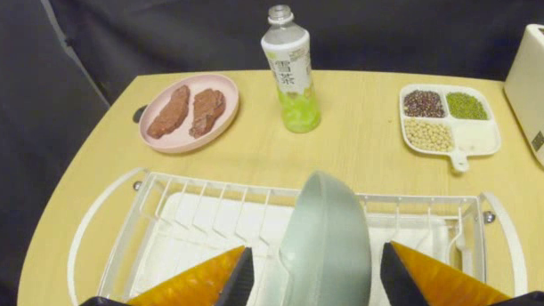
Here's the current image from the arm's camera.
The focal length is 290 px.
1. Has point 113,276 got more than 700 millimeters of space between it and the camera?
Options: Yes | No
No
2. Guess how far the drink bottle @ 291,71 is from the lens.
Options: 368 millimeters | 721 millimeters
368 millimeters
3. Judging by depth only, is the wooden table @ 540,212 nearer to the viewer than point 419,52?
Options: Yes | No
Yes
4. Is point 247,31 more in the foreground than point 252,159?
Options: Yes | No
No
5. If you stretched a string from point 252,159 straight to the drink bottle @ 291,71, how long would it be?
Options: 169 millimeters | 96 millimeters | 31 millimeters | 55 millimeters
169 millimeters
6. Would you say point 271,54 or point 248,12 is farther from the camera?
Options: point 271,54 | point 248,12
point 248,12
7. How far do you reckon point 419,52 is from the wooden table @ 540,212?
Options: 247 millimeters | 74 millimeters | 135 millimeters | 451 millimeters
451 millimeters
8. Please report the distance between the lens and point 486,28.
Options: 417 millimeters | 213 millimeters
417 millimeters
